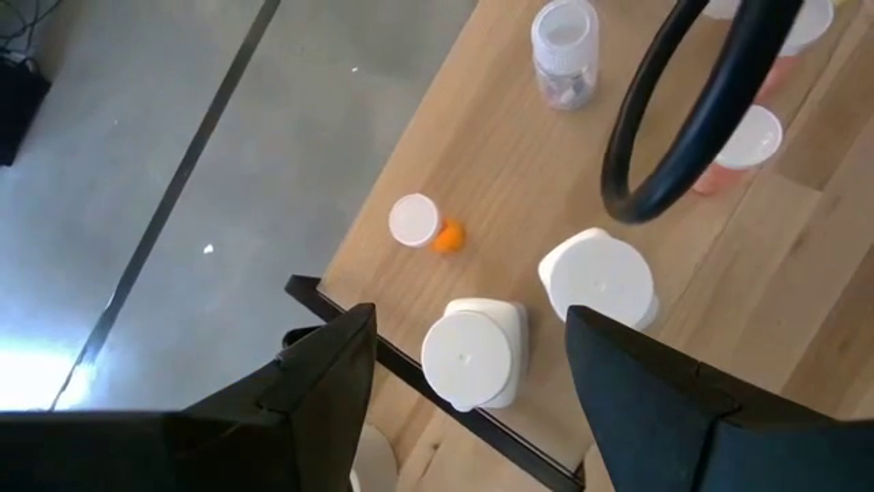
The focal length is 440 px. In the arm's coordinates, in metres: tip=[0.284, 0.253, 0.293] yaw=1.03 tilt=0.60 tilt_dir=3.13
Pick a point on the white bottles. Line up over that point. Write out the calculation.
White bottles: at (473, 351)
Spot straight below the gripper: (547, 323)
Offset right in the picture ≈ -0.022 m
Offset up in the picture ≈ -0.011 m
Picture right, in the arm's axes = (cos(yaw), sin(yaw)) = (cos(1.03), sin(1.03)) = (0.515, 0.857)
Picture up, in the arm's axes = (-sin(yaw), cos(yaw)) = (-0.857, 0.515)
Move = offset right × picture right + offset up × picture up = -0.022 × (0.515, 0.857) + (-0.011) × (-0.857, 0.515) = (-0.002, -0.025) m
Target = tip + move = (0.284, 0.253) + (-0.002, -0.025) = (0.282, 0.228) m
Distance to move = √((-0.002)² + (-0.025)²) = 0.025 m
Lined up before the move (within 0.02 m)? 0.025 ≥ 0.02, so no
